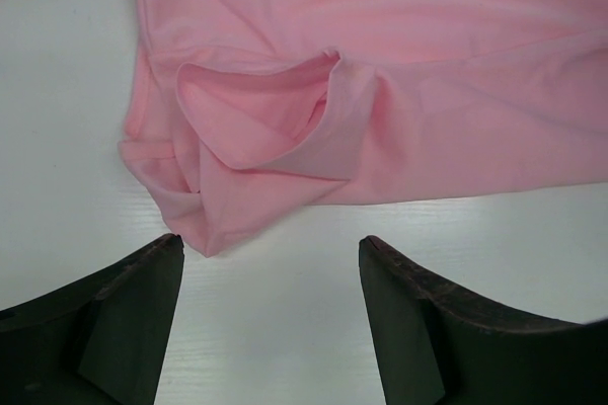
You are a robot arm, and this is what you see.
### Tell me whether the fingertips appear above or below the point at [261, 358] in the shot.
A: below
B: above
B

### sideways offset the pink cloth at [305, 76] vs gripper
2.0 centimeters to the right

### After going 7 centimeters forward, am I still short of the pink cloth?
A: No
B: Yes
B

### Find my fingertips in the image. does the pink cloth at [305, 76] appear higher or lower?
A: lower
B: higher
B

